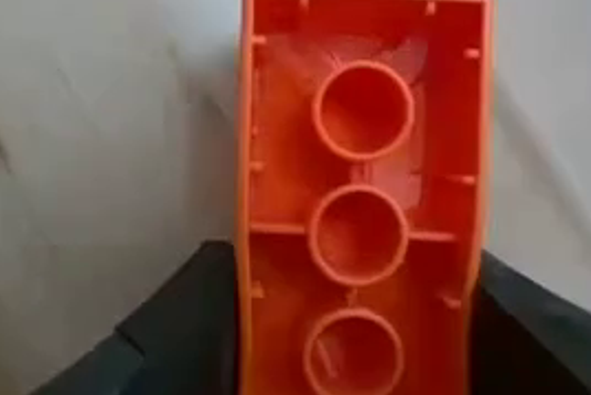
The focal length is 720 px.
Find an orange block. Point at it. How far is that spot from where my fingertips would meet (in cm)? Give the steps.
Where the fingertips would meet: pixel (347, 273), depth ≈ 10.9 cm
Orange block: pixel (364, 56), depth ≈ 9.7 cm
Ahead = object depth - fingertip depth = 9.7 - 10.9 = -1.2 cm
Right of the fingertips ≈ 0.1 cm
Down from the fingertips ≈ -3.1 cm
Distance = √(ahead² + right² + down²) = √((-1.2)² + 0.1² + (-3.1)²) = 3.3 cm
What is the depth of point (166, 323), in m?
0.077
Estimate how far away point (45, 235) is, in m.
0.114
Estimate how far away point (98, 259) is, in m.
0.115
